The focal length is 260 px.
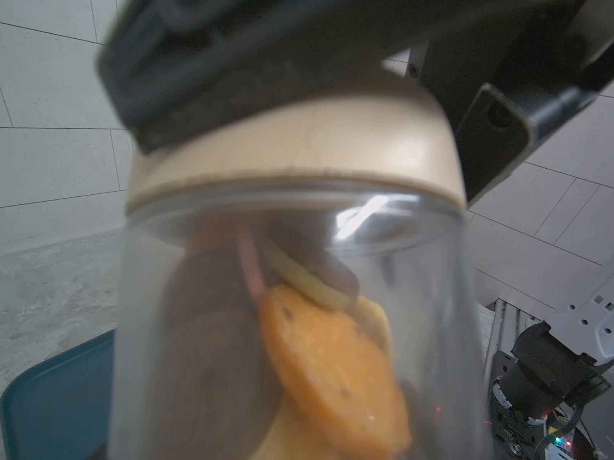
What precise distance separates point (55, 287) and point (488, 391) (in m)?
0.705

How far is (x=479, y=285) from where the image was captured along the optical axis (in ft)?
2.256

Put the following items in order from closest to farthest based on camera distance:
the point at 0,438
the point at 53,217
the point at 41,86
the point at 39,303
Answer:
the point at 0,438 < the point at 39,303 < the point at 41,86 < the point at 53,217

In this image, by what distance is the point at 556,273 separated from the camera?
1.951 feet

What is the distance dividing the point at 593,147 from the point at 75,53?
0.956 metres

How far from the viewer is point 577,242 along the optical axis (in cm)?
56.7

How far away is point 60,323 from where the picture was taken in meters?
0.344

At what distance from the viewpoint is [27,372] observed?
279 millimetres

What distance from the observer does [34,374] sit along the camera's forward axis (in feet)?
0.929

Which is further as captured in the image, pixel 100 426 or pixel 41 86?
pixel 41 86

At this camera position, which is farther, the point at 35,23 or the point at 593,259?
the point at 593,259

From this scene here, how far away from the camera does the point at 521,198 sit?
0.606m

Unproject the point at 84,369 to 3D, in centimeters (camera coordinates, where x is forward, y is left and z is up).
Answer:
(30.2, 27.6, -16.2)

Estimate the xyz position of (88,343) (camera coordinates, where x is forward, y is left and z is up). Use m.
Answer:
(0.323, 0.288, -0.140)

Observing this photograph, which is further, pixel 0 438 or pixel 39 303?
pixel 39 303

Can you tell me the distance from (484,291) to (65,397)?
2.769ft

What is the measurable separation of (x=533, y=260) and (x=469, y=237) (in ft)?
0.436

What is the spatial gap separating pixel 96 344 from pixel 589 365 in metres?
0.626

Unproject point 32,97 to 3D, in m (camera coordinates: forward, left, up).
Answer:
(0.407, 0.442, 0.201)

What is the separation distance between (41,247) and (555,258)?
1050 mm

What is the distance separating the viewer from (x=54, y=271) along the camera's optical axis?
415 mm

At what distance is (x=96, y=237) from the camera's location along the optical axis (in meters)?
0.506

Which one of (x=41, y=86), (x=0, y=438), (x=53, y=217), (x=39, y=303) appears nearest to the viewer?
(x=0, y=438)
